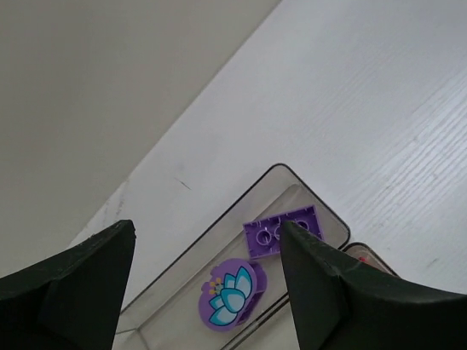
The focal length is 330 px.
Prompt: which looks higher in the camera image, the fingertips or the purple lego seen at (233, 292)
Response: The fingertips.

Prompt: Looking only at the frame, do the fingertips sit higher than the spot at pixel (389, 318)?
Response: Yes.

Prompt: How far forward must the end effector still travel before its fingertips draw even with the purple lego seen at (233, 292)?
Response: 2.6 centimeters.

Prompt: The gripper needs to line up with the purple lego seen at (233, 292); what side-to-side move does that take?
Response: Right: 1.9 centimeters.

